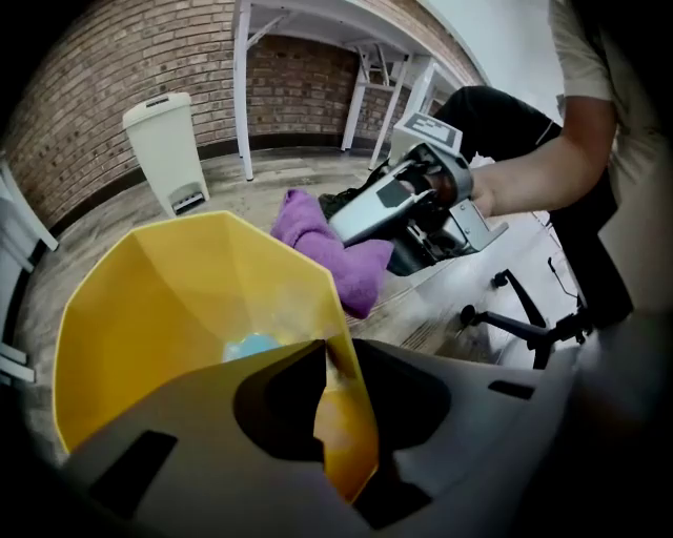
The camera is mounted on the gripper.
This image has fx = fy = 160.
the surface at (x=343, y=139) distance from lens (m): 1.035
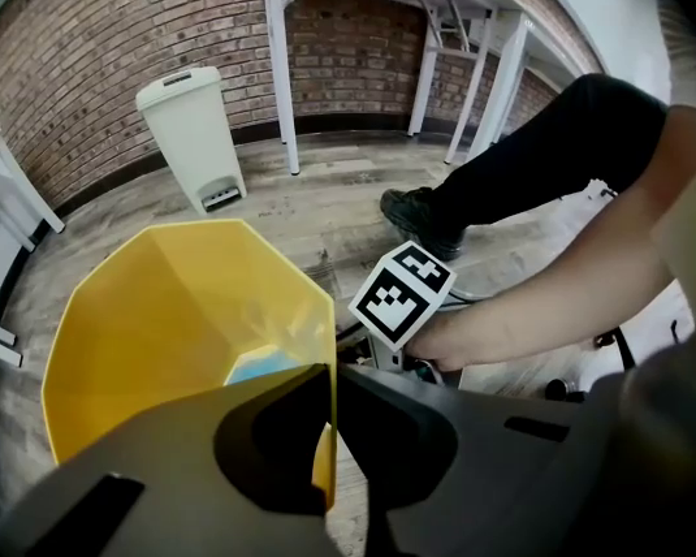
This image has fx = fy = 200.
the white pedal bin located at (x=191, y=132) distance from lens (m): 0.311
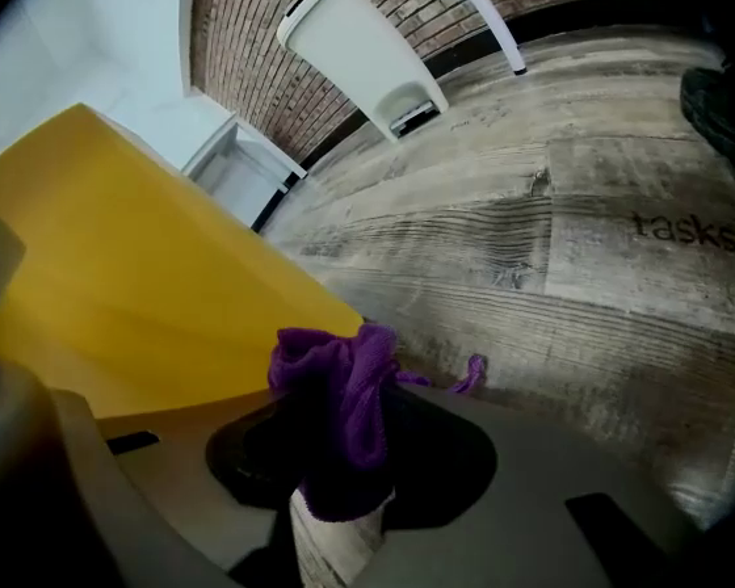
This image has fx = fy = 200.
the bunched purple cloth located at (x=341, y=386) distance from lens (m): 0.100
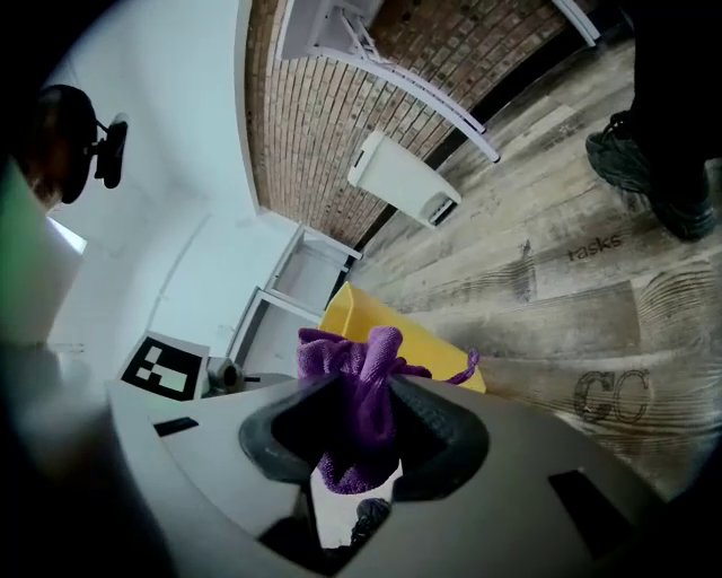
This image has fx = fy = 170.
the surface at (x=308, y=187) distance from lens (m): 1.408
